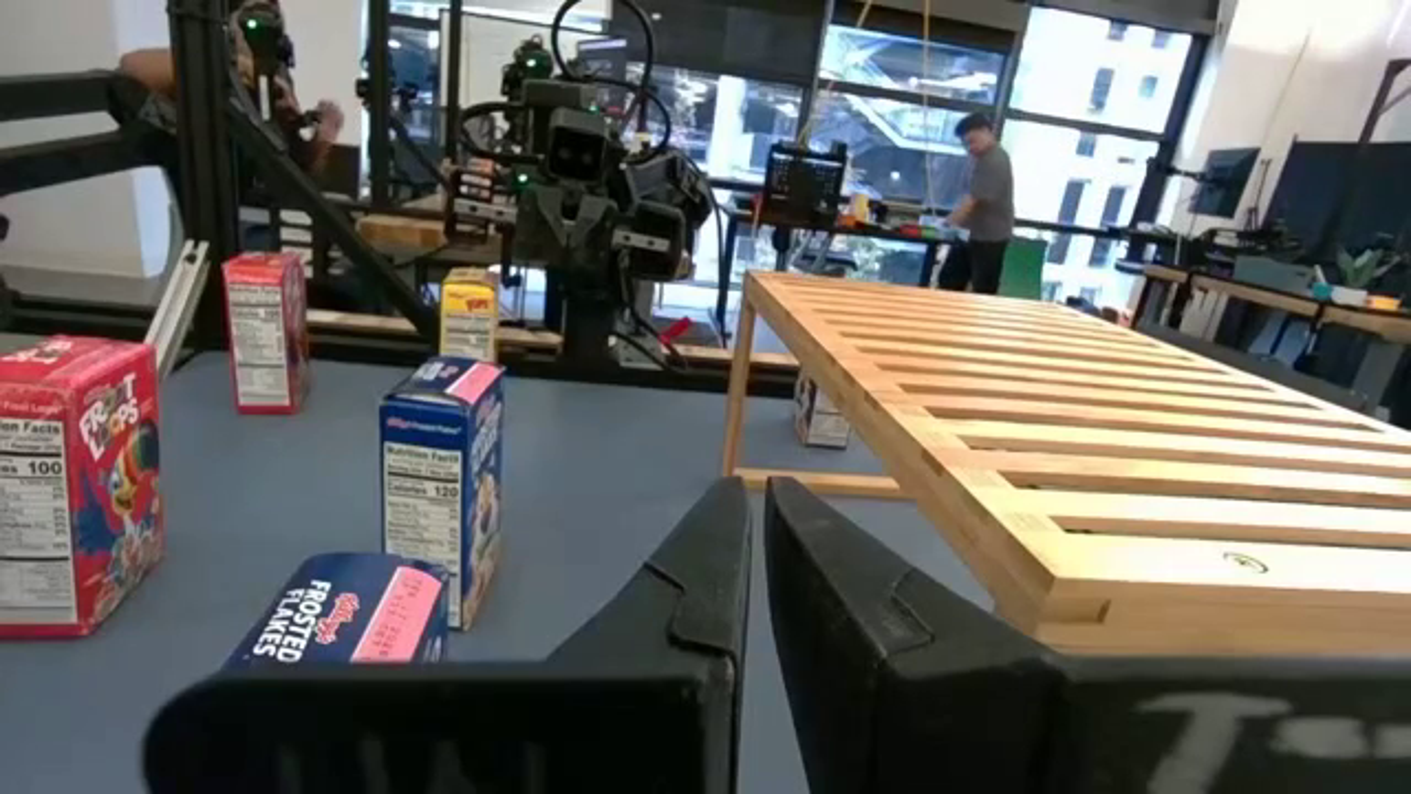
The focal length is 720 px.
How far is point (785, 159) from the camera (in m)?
3.477
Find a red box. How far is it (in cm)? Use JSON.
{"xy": [267, 305], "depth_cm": 54.6}
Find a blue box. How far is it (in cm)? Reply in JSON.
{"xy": [356, 614], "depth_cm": 17.9}
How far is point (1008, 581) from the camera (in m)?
0.167
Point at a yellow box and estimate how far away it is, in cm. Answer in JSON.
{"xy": [468, 287], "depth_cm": 61.5}
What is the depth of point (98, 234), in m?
3.294
